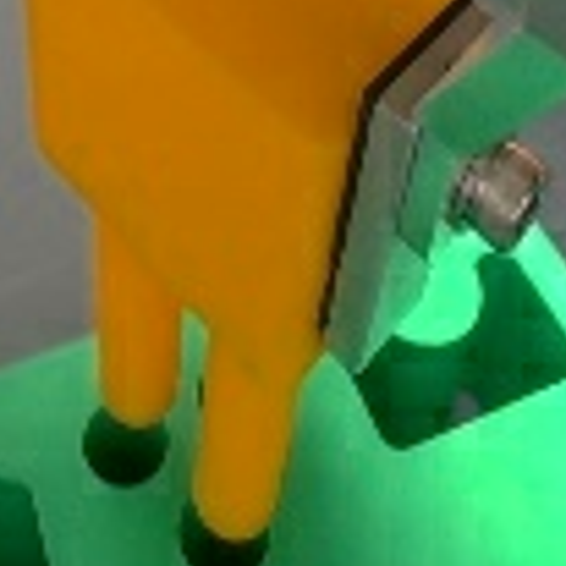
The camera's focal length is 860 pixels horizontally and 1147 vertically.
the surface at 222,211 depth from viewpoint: 0.129 metres
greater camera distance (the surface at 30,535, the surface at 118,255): the surface at 30,535
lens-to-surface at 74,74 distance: 0.138 metres
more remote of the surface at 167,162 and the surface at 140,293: the surface at 140,293
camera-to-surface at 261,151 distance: 0.117 metres
